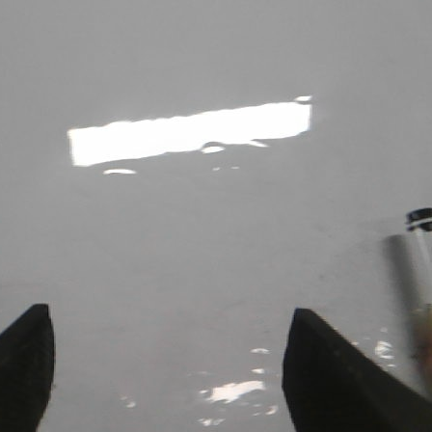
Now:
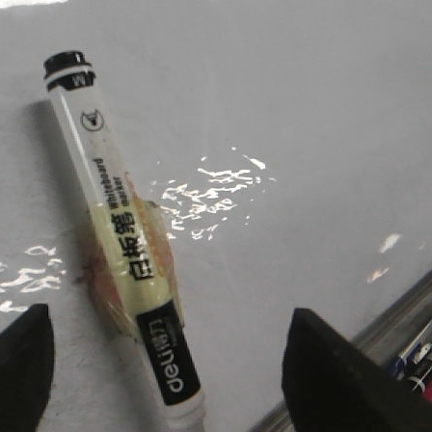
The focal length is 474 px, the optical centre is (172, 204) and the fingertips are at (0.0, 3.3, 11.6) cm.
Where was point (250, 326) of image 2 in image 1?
out of view
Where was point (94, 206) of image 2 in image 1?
out of view
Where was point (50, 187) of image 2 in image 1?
[397, 290]
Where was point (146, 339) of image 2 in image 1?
out of view
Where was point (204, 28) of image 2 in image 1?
out of view
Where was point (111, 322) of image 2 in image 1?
out of view
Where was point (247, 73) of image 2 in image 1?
out of view
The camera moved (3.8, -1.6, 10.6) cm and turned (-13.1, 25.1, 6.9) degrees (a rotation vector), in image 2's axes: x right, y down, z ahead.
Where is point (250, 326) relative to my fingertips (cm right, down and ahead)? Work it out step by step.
Match in image 1: out of view, so can't triangulate
Estimated depth ~ 18.3 cm
Right of the camera = (x - centre x) * depth / focal length = (250 - 172) * 18.3 / 474 = 3.0 cm
Down from the camera = (y - centre y) * depth / focal length = (326 - 204) * 18.3 / 474 = 4.7 cm
From the fingertips = (right, down, depth) - fingertips = (3.0, 4.7, 18.3) - (0.0, 3.3, 11.6) = (3.0, 1.4, 6.7) cm
Is that point where the fingertips would close? no
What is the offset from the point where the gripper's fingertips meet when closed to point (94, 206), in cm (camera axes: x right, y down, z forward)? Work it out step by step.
Match in image 1: out of view, so can't triangulate
Estimated depth ~ 13.9 cm
Right of the camera = (x - centre x) * depth / focal length = (94 - 172) * 13.9 / 474 = -2.3 cm
Down from the camera = (y - centre y) * depth / focal length = (206 - 204) * 13.9 / 474 = 0.1 cm
From the fingertips = (right, down, depth) - fingertips = (-2.3, 0.1, 13.9) - (0.0, 3.3, 11.6) = (-2.3, -3.2, 2.3) cm
Is that point where the fingertips would close? no
